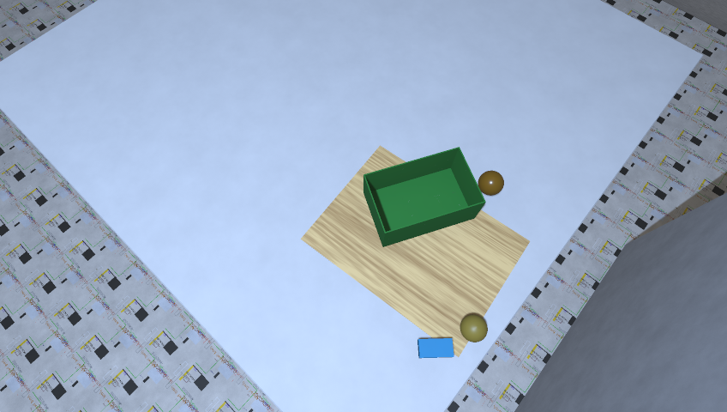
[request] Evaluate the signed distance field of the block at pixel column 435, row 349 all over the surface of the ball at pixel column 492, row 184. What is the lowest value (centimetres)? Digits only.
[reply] 24.6
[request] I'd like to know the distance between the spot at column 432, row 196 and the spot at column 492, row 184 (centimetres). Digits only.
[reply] 10.1
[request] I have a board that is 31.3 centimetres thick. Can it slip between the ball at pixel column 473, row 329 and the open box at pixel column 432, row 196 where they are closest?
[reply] No
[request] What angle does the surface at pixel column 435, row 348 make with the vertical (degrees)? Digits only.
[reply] 90
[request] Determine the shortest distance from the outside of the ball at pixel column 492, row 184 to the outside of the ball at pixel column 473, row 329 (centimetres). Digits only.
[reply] 20.4
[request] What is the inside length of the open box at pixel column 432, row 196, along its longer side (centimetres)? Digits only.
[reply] 16.2
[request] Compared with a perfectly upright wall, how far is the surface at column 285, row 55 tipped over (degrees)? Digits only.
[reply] 90
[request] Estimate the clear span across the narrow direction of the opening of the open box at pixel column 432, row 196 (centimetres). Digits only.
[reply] 10.0
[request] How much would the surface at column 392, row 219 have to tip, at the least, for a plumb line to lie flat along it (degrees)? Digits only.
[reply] 90
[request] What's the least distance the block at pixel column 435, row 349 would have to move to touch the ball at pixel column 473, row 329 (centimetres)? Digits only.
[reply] 1.5
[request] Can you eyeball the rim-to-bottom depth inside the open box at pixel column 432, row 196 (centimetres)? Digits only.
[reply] 6.8
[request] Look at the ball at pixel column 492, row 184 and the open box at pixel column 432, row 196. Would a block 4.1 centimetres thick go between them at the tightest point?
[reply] No
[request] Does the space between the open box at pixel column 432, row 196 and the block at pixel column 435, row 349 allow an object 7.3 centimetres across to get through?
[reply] Yes
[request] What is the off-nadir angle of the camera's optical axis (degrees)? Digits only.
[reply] 23
